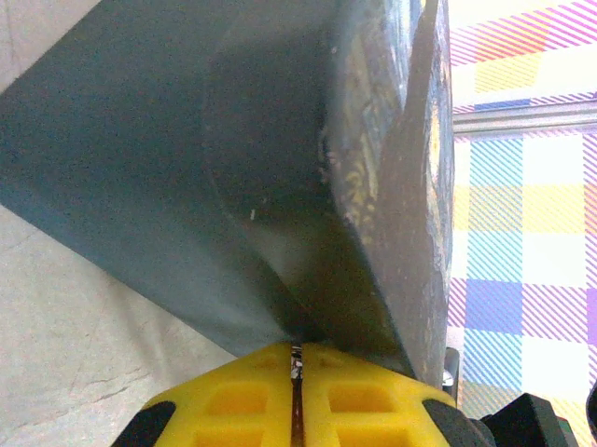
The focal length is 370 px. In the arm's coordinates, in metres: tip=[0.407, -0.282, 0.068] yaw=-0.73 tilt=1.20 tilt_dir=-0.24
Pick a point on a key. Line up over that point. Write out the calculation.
Key: pixel (297, 363)
Going straight down, the gripper lands at: (157, 340)
Offset right in the picture ≈ -0.013 m (measured in the arm's xy plane; from this camera angle, the point appears right of the landing spot)
Offset up in the picture ≈ 0.006 m (measured in the arm's xy plane; from this camera angle, the point appears below the landing spot)
Picture right, in the arm's axes = (cos(yaw), sin(yaw)) = (cos(-0.73), sin(-0.73)) = (0.745, -0.667)
Picture up, in the arm's axes = (-sin(yaw), cos(yaw)) = (0.667, 0.745)
Move = offset right × picture right + offset up × picture up = -0.013 × (0.745, -0.667) + 0.006 × (0.667, 0.745) = (-0.006, 0.013) m
New position = tip + move = (0.407, -0.282) + (-0.006, 0.013) = (0.401, -0.269) m
Distance to move = √((-0.006)² + 0.013²) = 0.014 m
Lined up before moving (within 0.02 m)? 0.014 < 0.02, so yes
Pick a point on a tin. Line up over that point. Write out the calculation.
Tin: pixel (281, 168)
Going straight down, the gripper lands at: (157, 340)
Offset right in the picture ≈ -0.043 m (measured in the arm's xy plane; from this camera angle, the point appears right of the landing spot)
Offset up in the picture ≈ 0.042 m
Picture right, in the arm's axes = (cos(yaw), sin(yaw)) = (cos(-0.73), sin(-0.73)) = (0.745, -0.667)
Picture up, in the arm's axes = (-sin(yaw), cos(yaw)) = (0.667, 0.745)
Move = offset right × picture right + offset up × picture up = -0.043 × (0.745, -0.667) + 0.042 × (0.667, 0.745) = (-0.004, 0.060) m
New position = tip + move = (0.407, -0.282) + (-0.004, 0.060) = (0.403, -0.222) m
Distance to move = √((-0.004)² + 0.060²) = 0.060 m
Lined up before moving (within 0.02 m)? 0.060 ≥ 0.02, so no
